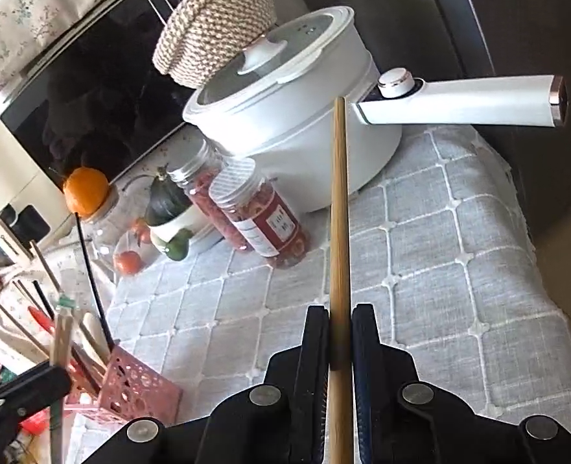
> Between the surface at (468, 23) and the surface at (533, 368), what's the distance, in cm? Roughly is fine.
37 cm
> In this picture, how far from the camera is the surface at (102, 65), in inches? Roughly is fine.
22 in
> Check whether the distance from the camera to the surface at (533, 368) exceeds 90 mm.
yes
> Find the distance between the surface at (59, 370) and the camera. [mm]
193 mm
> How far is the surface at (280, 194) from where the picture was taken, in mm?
450 mm
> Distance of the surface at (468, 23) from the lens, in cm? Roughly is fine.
38 cm
